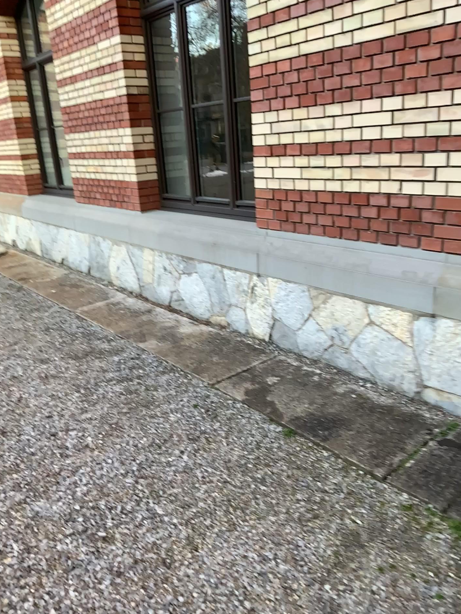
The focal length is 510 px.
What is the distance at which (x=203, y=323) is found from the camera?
4255 millimetres

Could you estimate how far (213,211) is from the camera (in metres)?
4.80

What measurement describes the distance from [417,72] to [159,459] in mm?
2290

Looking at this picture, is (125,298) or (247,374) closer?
(247,374)

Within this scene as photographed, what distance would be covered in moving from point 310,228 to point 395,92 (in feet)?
3.21

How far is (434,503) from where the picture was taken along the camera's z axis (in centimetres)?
214

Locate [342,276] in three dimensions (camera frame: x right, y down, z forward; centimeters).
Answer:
(67, -18, 311)

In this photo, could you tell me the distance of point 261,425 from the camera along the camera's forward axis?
2784mm

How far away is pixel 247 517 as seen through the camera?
7.01 feet

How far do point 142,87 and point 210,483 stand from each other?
3735 mm

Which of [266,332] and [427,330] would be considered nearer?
[427,330]

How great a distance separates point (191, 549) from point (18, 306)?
11.6 ft

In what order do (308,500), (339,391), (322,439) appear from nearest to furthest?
(308,500) < (322,439) < (339,391)

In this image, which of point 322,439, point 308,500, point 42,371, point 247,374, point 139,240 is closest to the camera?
point 308,500

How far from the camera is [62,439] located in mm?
2810

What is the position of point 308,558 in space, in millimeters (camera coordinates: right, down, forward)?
(286, 930, 1906)

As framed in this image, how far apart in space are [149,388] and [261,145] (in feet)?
5.78

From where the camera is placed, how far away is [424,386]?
2.85m

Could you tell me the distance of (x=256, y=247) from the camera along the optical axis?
369cm

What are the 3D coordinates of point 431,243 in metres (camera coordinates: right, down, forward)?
(1.06, -0.34, 2.70)

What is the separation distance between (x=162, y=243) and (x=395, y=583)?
3.34 metres

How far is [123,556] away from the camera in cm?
199

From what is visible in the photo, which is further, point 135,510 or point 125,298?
point 125,298
